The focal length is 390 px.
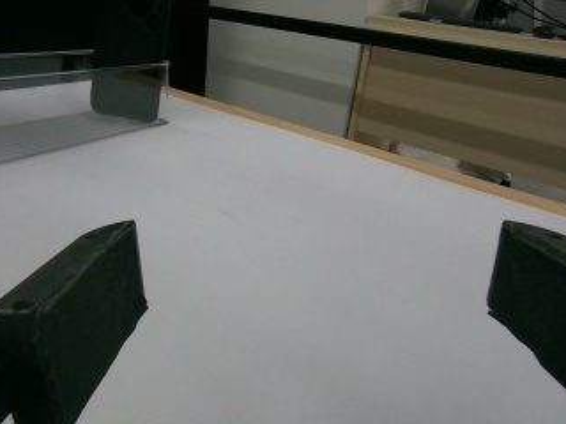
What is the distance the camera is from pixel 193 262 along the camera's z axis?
0.820ft

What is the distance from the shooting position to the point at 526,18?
1.706 meters

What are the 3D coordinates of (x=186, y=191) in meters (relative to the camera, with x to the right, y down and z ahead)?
(-0.083, -0.018, 0.332)

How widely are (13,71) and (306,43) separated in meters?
1.293

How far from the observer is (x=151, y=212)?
0.297 m

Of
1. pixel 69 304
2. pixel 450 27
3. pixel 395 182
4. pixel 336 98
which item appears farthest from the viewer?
pixel 336 98

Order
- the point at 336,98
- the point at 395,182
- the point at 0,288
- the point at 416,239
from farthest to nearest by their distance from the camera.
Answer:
the point at 336,98, the point at 395,182, the point at 416,239, the point at 0,288

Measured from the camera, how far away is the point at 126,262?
3.26 inches

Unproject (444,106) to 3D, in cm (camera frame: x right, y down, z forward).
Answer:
(57.5, -37.4, 136.7)

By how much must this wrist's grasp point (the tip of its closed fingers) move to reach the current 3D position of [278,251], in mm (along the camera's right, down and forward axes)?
(-11, 21, 158)

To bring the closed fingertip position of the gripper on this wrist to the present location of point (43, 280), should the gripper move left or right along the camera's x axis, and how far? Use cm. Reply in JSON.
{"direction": "left", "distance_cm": 4.9}

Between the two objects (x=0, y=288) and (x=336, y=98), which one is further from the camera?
(x=336, y=98)

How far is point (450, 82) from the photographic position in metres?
1.327

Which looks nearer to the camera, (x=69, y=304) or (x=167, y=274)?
(x=69, y=304)

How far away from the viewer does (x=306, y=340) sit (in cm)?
20.3

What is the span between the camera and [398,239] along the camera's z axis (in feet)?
0.988

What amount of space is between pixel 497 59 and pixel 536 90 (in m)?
0.358

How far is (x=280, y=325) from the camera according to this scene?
210 millimetres

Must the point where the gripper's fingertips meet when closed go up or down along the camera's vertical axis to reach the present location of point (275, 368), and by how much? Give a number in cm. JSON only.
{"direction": "down", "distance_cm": 6.9}

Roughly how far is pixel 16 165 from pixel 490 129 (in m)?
1.381

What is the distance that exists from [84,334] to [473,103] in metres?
1.475

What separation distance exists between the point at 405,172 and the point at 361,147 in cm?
12.2

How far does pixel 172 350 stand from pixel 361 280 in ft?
0.414

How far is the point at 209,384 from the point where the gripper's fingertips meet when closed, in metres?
0.104

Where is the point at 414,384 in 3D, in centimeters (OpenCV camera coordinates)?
(6.4, 8.3, 18.5)

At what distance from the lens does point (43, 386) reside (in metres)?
0.059

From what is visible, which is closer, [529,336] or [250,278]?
[529,336]
